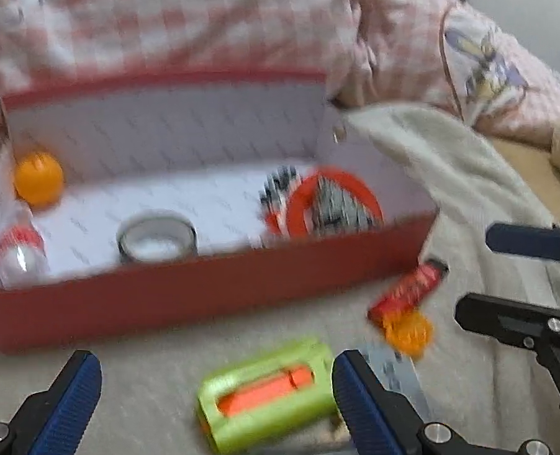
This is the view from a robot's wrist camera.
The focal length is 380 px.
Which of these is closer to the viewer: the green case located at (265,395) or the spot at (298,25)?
the green case located at (265,395)

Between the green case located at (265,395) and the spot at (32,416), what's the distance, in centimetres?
10.8 cm

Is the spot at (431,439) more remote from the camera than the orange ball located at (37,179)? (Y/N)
N

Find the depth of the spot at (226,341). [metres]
0.194 m

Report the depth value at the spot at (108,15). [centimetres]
24.5 cm

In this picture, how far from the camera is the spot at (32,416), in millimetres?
67 mm

